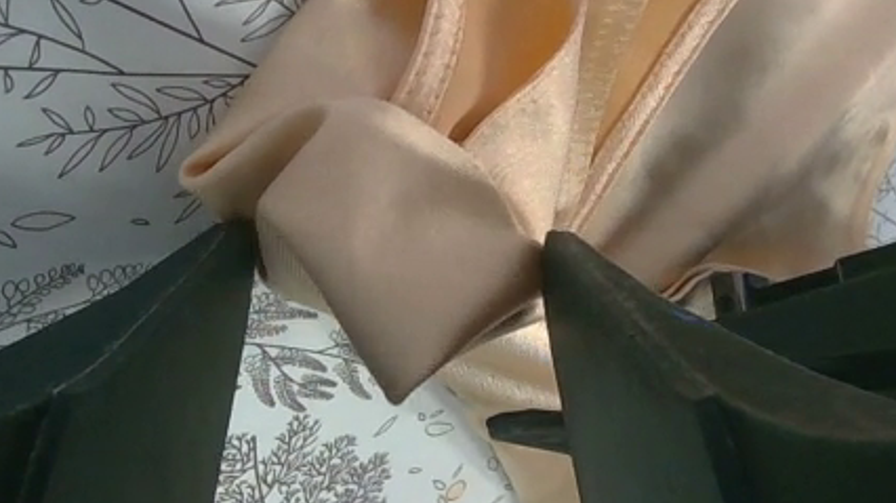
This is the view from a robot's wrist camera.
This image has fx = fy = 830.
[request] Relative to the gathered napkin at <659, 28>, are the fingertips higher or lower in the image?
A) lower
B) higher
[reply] A
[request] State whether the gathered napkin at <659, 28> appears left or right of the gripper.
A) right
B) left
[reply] A
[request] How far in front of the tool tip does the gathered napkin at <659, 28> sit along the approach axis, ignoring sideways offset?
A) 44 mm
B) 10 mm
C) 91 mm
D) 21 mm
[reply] A
